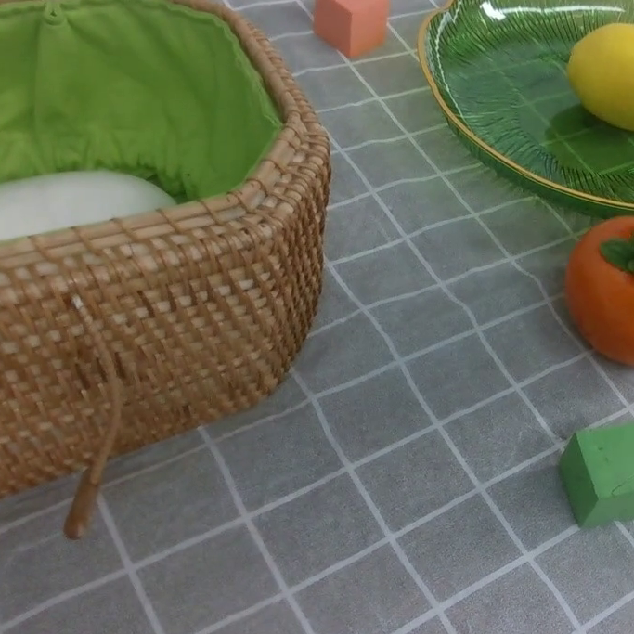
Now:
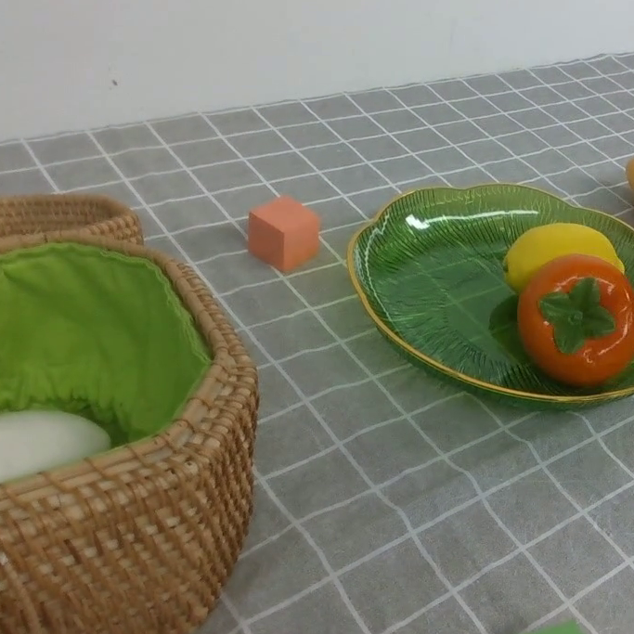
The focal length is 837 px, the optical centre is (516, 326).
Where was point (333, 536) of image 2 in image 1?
[400, 324]
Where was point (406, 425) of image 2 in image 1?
[474, 224]
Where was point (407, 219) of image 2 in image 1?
[482, 7]
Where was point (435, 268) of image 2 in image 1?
[509, 65]
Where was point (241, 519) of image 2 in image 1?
[311, 296]
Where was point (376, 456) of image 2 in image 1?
[442, 253]
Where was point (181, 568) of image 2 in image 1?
[253, 334]
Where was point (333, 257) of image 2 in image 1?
[402, 46]
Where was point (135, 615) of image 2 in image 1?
[208, 377]
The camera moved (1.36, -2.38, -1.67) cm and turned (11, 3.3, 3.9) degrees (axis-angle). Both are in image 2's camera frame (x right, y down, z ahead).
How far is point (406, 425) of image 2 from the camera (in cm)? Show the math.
In image 1: (474, 224)
Lens distortion: small
With the camera's turn undone = (474, 224) rotated by (-11, -3.3, -3.9) degrees = (424, 390)
Parallax in y = 390 - 425 = -35 px
Pixels from centre = 390 - 326 = 64 px
Depth = (focal length · move down - pixels from centre · move ahead) / parallax = (837 · (-2.38) - 64 · (-1.67)) / (-35) = (-1992.06 - (-106.88)) / (-35) = -1885.18 / (-35) = 53.9 cm
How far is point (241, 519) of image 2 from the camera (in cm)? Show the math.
In image 1: (311, 296)
Lens distortion: small
With the camera's turn undone = (311, 296) rotated by (-11, -3.3, -3.9) degrees = (260, 475)
Parallax in y = 475 - 519 = -44 px
Pixels from centre = 475 - 326 = 149 px
Depth = (focal length · move down - pixels from centre · move ahead) / parallax = (837 · (-2.38) - 149 · (-1.67)) / (-44) = (-1992.06 - (-248.83)) / (-44) = -1743.23 / (-44) = 39.6 cm
